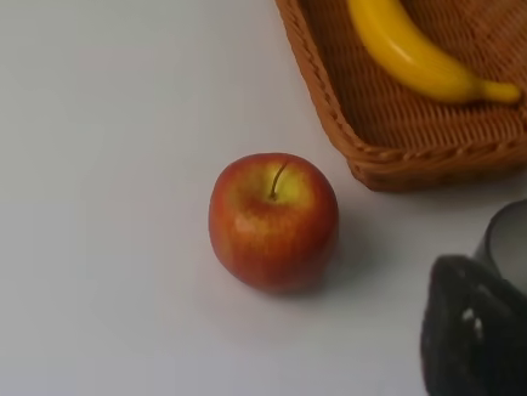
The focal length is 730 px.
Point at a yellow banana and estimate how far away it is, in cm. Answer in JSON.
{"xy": [403, 26], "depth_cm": 54.9}
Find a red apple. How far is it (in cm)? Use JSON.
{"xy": [273, 219], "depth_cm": 41.8}
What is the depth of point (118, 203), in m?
0.506
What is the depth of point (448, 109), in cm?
54.0
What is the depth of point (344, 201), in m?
0.509
